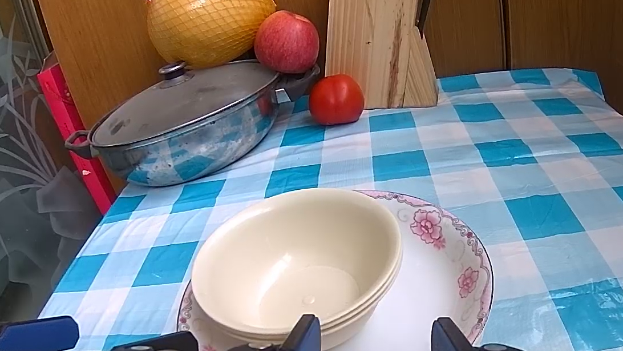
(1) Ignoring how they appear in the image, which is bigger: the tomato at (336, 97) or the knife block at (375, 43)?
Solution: knife block
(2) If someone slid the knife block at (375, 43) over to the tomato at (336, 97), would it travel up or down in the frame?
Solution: down
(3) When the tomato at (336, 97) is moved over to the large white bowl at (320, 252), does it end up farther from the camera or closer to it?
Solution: closer
